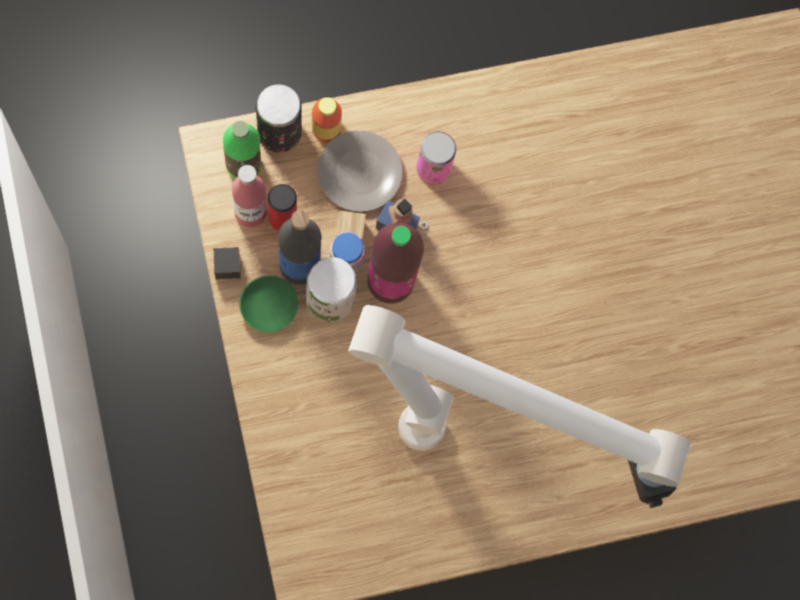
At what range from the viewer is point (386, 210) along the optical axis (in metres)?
3.09

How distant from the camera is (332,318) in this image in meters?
3.06

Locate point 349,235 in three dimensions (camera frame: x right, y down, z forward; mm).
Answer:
(-91, -116, 3027)

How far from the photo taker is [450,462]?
9.988ft

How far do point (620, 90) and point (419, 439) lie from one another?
0.79 metres

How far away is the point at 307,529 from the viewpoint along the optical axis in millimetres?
3000

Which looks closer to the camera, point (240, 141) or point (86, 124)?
point (240, 141)

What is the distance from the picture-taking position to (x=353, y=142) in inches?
124.68

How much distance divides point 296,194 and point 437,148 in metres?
0.27

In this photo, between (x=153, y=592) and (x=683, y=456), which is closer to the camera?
(x=683, y=456)

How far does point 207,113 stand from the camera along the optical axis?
3.87 meters

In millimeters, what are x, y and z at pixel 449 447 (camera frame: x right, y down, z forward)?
(90, 268, 3051)

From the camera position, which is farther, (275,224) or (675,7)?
(675,7)

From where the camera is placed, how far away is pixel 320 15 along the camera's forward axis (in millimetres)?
3944

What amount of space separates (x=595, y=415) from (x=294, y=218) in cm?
63.0

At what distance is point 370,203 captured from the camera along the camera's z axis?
3138 millimetres

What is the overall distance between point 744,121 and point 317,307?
3.006ft
